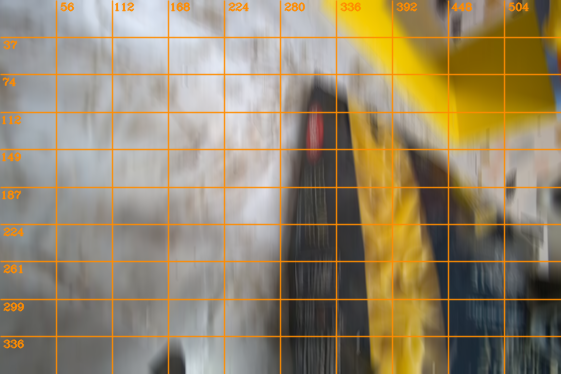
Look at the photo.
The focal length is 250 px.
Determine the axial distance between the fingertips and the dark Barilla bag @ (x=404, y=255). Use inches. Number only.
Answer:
2.3
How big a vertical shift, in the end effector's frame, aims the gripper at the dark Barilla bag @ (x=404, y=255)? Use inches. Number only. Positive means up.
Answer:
+0.2
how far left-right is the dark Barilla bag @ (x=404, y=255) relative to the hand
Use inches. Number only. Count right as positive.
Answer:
+3.3
